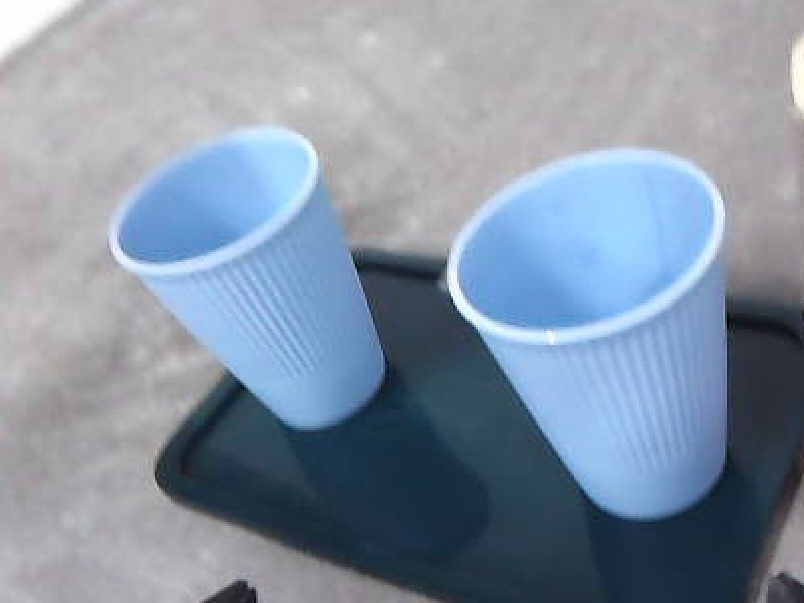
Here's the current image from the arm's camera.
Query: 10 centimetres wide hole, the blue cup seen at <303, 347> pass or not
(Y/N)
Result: Y.
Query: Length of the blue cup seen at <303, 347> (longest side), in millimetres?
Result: 119 millimetres.
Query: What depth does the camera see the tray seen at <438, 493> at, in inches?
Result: 13.9 inches.
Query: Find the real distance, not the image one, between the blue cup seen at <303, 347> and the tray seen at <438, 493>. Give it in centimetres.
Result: 7.8 centimetres.
